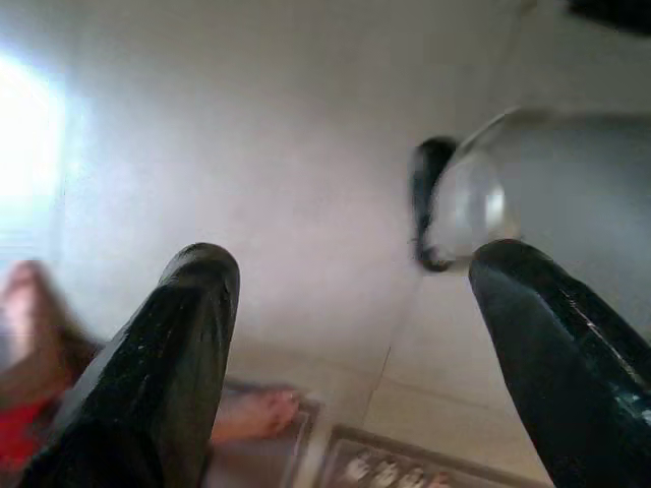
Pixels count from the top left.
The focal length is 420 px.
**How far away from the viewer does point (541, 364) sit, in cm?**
about 7.4 centimetres

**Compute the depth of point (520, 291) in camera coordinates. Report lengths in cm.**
about 8.1 centimetres

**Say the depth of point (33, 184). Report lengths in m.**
about 0.641 metres

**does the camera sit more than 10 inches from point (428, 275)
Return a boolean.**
true

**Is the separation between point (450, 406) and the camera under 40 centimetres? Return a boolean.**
false

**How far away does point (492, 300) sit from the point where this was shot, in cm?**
about 9.4 centimetres

